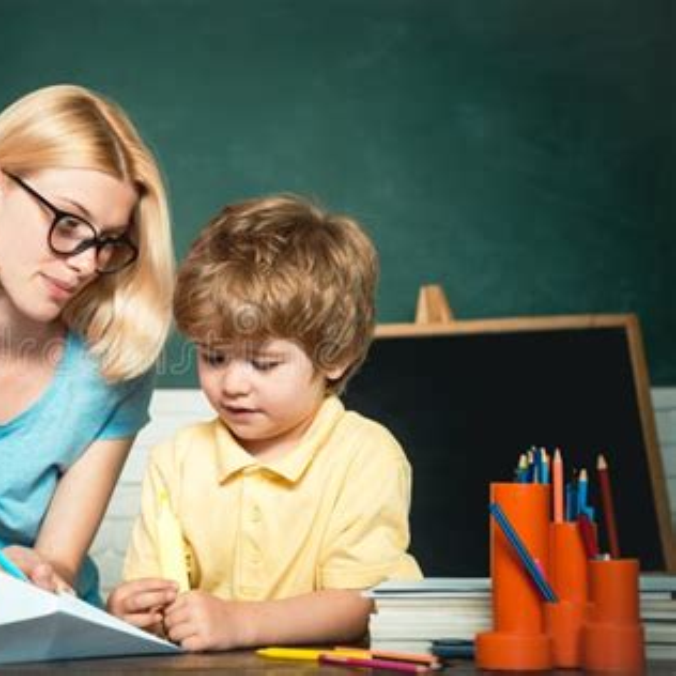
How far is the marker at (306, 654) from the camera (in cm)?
120.1
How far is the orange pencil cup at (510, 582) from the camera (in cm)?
113.0
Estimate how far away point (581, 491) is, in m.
1.14
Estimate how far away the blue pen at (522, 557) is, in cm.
112.3
